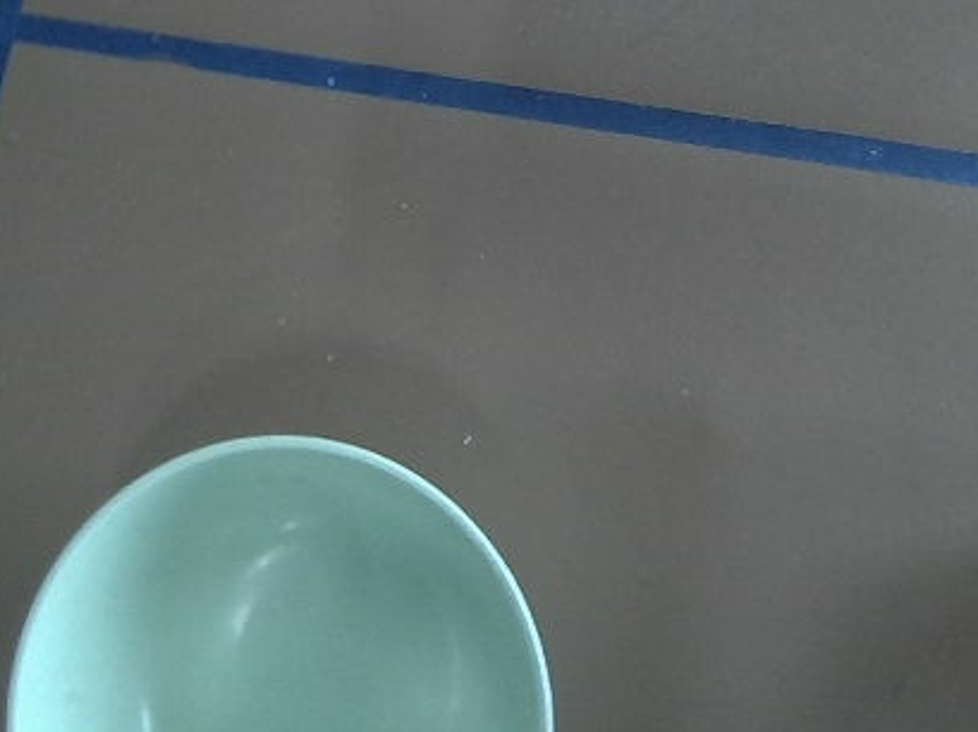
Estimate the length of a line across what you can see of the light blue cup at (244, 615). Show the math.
Physical span ~ 12.6 cm
Edge pixels: (29, 615), (529, 615)
Span in pixels = 529 - 29 = 500 px
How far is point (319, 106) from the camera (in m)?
0.35
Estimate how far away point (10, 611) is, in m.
0.33
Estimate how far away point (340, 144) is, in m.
0.35
